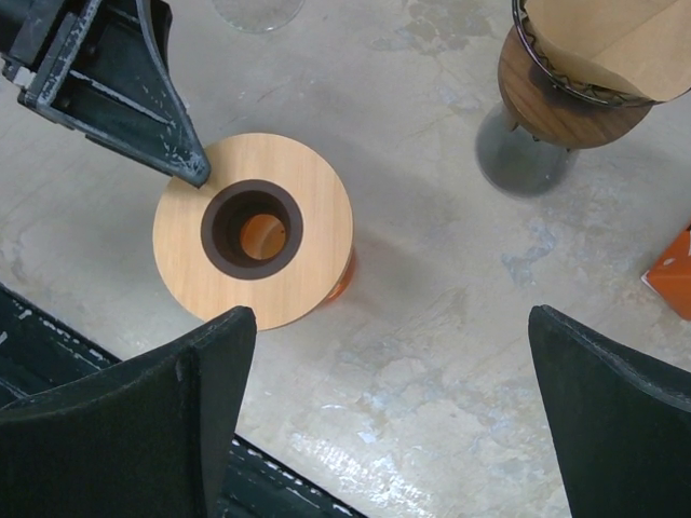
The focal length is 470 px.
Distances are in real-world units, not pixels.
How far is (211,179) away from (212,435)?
0.204 metres

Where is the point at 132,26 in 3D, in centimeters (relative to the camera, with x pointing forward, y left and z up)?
(25.8, 11.0, 12.1)

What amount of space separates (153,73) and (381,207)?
0.708 ft

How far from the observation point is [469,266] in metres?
0.406

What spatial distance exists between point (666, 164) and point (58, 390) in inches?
18.73

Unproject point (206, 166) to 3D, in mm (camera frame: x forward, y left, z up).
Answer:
(275, 77, 52)

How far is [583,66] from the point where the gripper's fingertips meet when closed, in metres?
0.155

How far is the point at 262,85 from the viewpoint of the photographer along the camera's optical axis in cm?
45.5

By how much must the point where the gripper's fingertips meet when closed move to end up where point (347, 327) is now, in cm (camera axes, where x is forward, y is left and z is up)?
(26.2, 1.3, -4.2)

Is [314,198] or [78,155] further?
[78,155]

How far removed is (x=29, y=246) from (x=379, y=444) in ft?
1.192

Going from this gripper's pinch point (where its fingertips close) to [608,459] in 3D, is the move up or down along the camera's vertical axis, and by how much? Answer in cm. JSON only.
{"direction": "down", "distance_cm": 2.3}

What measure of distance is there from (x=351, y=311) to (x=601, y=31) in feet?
0.920

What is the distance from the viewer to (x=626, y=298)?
1.262ft

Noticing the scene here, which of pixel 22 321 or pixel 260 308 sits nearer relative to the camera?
pixel 260 308

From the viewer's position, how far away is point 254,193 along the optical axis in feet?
0.957

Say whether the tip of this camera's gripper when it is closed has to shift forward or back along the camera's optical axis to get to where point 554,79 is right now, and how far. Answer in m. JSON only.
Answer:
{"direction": "forward", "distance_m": 0.074}

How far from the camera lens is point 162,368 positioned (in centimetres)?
9.7

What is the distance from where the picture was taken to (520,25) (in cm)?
22.8

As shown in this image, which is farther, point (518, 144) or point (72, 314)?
point (72, 314)

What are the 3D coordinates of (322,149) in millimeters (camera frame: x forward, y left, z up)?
(438, 20, 101)

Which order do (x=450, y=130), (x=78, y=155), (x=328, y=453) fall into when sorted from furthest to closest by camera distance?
(x=78, y=155) → (x=450, y=130) → (x=328, y=453)

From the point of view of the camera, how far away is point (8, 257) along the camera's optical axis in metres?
0.459

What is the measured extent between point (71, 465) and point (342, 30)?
46.0cm

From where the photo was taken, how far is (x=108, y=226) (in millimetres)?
452

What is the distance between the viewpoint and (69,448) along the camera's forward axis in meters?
0.069

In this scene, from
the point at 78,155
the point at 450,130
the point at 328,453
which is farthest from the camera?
the point at 78,155
